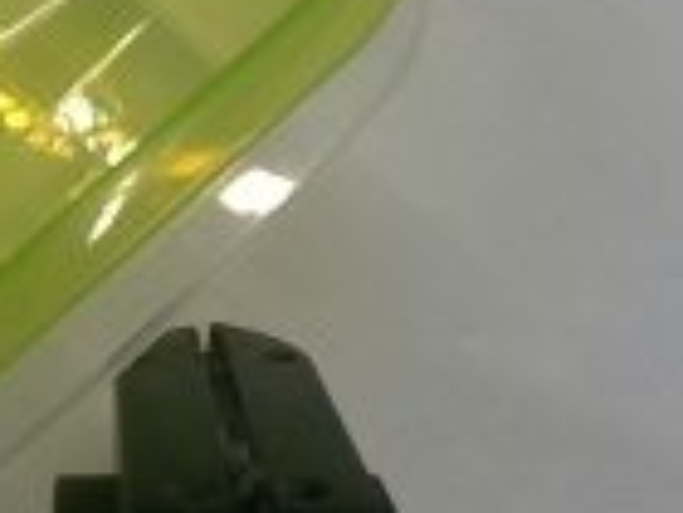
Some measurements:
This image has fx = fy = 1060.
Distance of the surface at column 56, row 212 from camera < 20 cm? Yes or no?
yes
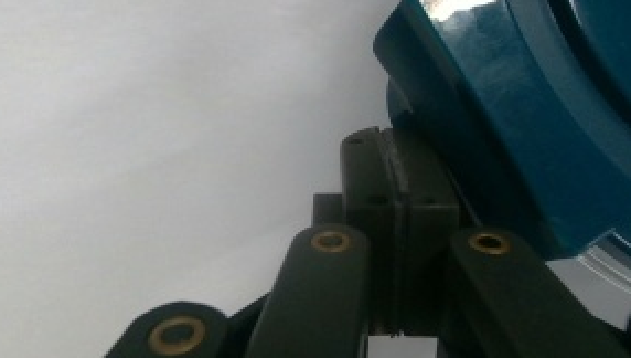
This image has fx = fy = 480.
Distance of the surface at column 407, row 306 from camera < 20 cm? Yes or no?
yes
